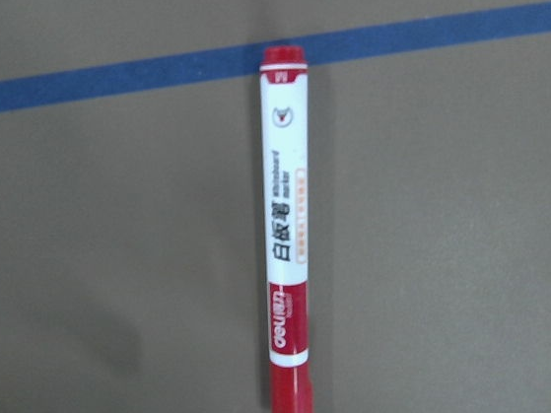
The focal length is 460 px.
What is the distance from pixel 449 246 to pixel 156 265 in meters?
0.111

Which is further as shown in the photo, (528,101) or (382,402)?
(382,402)

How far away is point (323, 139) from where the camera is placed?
16.2 centimetres

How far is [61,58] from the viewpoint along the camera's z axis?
0.152 metres

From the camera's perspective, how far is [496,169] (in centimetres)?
16.8

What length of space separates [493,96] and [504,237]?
0.173 feet

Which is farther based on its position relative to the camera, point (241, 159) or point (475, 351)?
point (475, 351)

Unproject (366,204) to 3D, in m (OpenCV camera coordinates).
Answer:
(0.033, -0.001, 0.168)

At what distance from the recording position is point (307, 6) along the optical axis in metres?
0.152

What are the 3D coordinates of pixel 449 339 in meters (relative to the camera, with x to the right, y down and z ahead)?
(0.070, 0.053, 0.183)

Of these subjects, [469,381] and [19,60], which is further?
[469,381]

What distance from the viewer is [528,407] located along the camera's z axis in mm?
192

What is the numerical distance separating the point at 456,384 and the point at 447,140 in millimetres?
101

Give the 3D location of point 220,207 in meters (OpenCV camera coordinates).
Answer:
(-0.020, 0.000, 0.165)

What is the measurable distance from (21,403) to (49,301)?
0.155 ft

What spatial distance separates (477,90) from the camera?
0.161m

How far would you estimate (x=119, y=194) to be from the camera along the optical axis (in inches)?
6.37

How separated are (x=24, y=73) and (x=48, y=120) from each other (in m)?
0.017

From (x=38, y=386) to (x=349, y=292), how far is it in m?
0.128

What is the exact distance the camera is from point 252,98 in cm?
15.8

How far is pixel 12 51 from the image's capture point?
0.151m
